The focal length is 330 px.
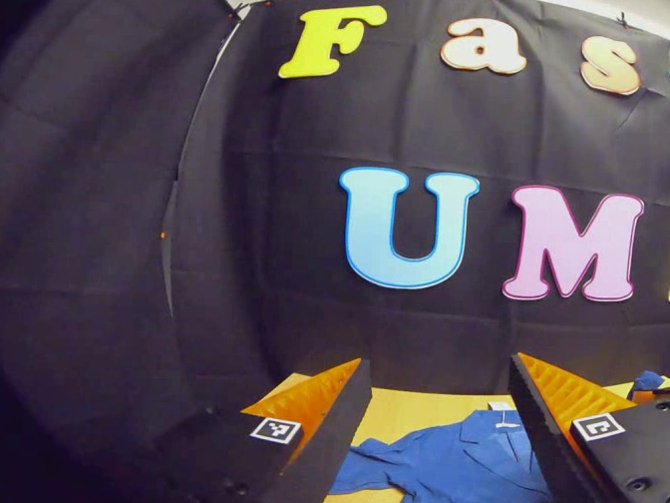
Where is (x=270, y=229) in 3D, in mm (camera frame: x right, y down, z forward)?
(-180, -66, 869)

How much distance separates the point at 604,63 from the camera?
0.509m

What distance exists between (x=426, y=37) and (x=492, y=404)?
1.146 m

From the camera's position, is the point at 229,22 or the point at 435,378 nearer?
the point at 435,378

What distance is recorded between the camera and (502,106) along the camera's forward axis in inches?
25.77

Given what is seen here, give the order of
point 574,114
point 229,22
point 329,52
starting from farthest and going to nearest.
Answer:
1. point 229,22
2. point 329,52
3. point 574,114

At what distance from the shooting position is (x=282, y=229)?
856 mm

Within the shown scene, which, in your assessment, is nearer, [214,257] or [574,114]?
[574,114]

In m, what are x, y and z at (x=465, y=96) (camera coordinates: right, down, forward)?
(0.312, -0.458, 0.683)

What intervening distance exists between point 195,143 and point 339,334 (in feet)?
2.484

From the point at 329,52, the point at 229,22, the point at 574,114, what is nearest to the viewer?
the point at 574,114

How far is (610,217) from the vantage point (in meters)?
0.558

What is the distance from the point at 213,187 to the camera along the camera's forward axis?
2.907ft

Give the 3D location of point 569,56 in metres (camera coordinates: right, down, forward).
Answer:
(0.615, -0.638, 0.555)

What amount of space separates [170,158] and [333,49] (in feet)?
1.988

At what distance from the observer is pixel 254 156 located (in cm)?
86.3

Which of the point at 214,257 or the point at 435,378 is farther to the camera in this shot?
the point at 214,257

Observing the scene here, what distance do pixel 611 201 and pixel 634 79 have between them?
46.7 centimetres

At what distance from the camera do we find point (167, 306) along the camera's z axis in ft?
2.812

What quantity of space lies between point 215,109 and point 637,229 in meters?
1.274

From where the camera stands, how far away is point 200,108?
34.25 inches

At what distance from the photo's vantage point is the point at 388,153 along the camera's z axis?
746mm

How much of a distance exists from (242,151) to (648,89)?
1.232 m
